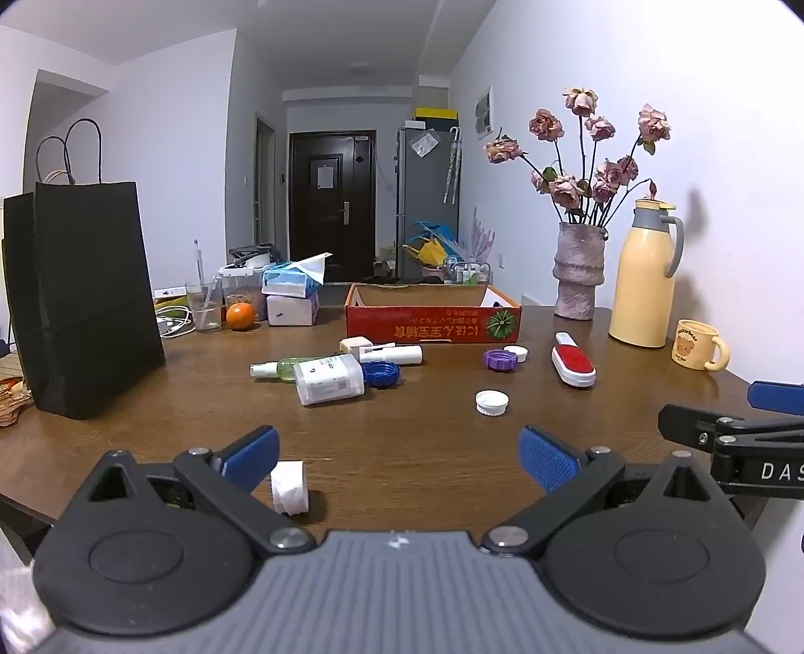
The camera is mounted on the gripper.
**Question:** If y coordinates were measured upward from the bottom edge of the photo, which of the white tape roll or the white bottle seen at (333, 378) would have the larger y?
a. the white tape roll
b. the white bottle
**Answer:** b

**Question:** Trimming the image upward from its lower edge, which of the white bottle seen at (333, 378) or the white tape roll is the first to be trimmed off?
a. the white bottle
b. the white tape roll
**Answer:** b

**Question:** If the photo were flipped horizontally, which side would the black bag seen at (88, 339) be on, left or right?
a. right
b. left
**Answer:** a

